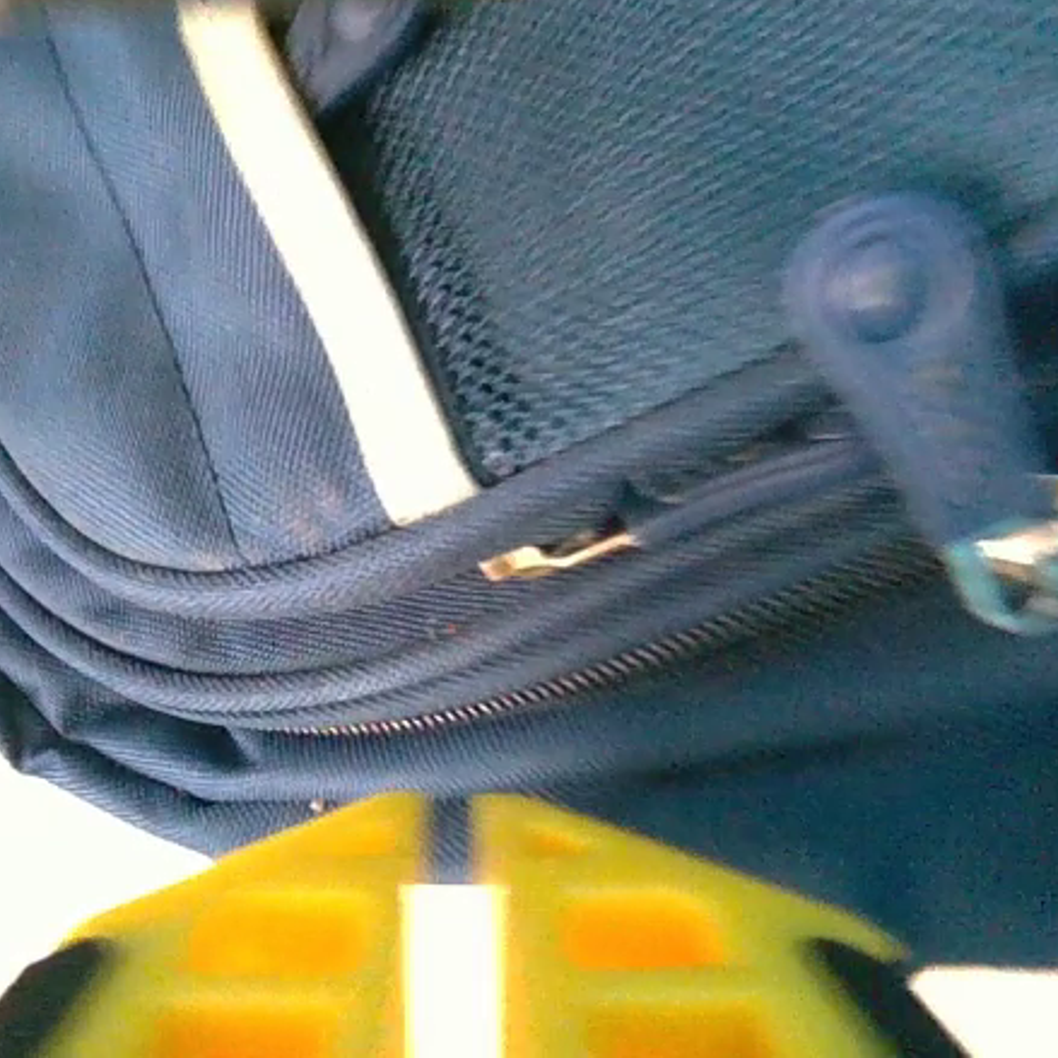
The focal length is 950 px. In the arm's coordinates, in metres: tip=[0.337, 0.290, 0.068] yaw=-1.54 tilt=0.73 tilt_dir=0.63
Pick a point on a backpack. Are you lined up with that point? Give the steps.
Backpack: at (97, 266)
Where the gripper would land if it went straight down: (523, 804)
Error right in the image ~ -0.048 m
Error up in the image ~ 0.067 m
Image right, in the arm's axes = (cos(yaw), sin(yaw)) = (cos(-1.54), sin(-1.54)) = (0.031, -1.000)
Image up, in the arm's axes = (-sin(yaw), cos(yaw)) = (1.000, 0.031)
Move = error right * image right + error up * image up = -0.048 * (0.031, -1.000) + 0.067 * (1.000, 0.031) = (0.066, 0.050) m
New position = tip + move = (0.337, 0.290) + (0.066, 0.050) = (0.403, 0.340) m
Distance to move = sqrt(0.066**2 + 0.050**2) = 0.083 m
Lined up (within 0.02 m)? 0.083 >= 0.02, so no
